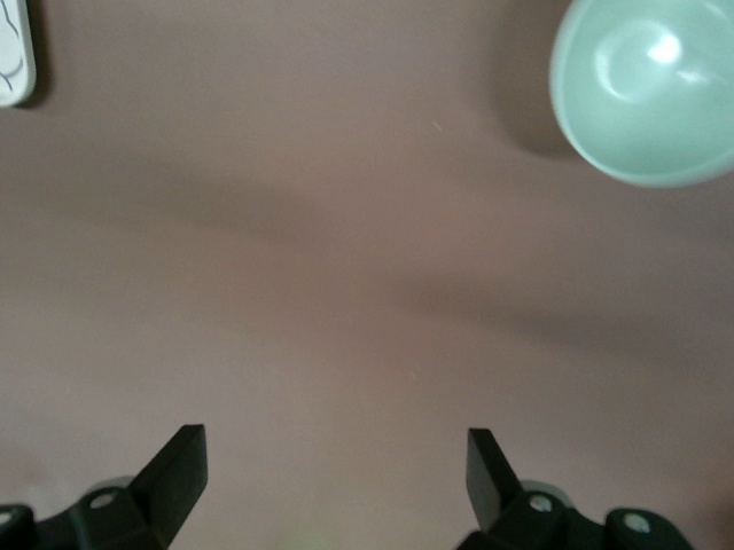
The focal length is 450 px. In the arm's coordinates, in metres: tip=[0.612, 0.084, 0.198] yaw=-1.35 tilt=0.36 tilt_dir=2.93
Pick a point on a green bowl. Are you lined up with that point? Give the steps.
Green bowl: pixel (643, 68)
Going straight down, the gripper lands at: (393, 244)
Gap right in the image ≈ 0.147 m
Gap up in the image ≈ 0.124 m
Image right, in the arm's axes = (cos(yaw), sin(yaw)) = (cos(-1.35), sin(-1.35)) = (0.219, -0.976)
Image up, in the arm's axes = (-sin(yaw), cos(yaw)) = (0.976, 0.219)
Move = gap right * image right + gap up * image up = 0.147 * (0.219, -0.976) + 0.124 * (0.976, 0.219) = (0.153, -0.116) m
Target = tip + move = (0.612, 0.084) + (0.153, -0.116) = (0.765, -0.032) m
Distance to move = sqrt(0.153^2 + (-0.116)^2) = 0.192 m
Lined up (within 0.02 m)? 0.192 >= 0.02, so no
